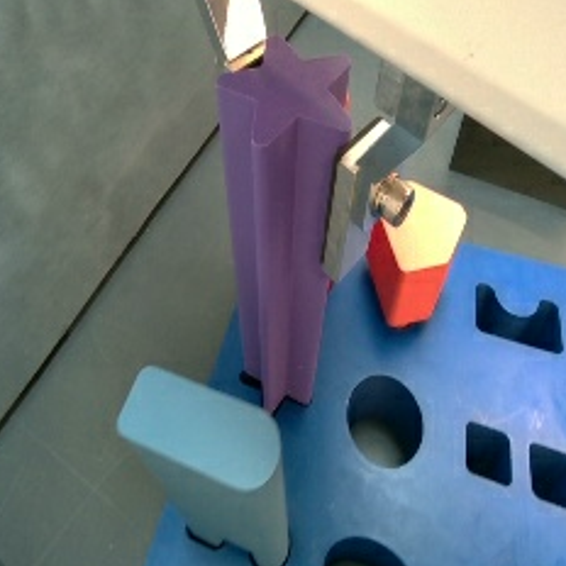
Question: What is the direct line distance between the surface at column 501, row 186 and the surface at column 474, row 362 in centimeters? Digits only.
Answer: 20.6

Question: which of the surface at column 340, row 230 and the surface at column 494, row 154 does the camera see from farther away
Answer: surface at column 494, row 154

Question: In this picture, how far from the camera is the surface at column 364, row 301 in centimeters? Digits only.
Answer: 26.3

